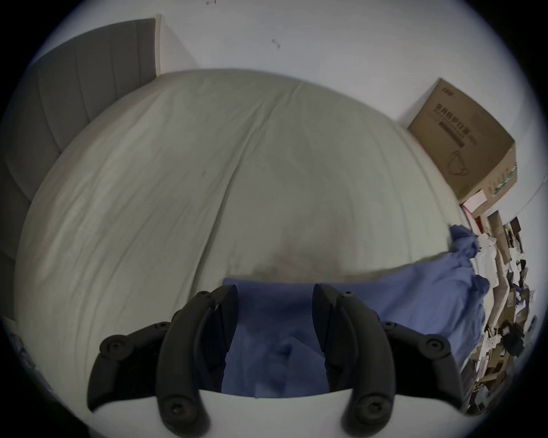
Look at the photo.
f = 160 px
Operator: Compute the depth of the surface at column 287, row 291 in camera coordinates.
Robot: Its depth is about 0.123 metres.
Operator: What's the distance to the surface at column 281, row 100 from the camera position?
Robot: Somewhere near 0.337 metres.
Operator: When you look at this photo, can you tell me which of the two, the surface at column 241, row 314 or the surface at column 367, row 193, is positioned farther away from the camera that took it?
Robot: The surface at column 367, row 193 is deeper.
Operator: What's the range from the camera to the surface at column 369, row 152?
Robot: Somewhere near 0.290 metres.
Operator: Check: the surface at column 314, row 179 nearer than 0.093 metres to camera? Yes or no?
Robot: No
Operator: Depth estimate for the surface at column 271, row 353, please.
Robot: Maybe 0.098 metres.
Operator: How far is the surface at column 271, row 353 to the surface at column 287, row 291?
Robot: ~0.053 metres
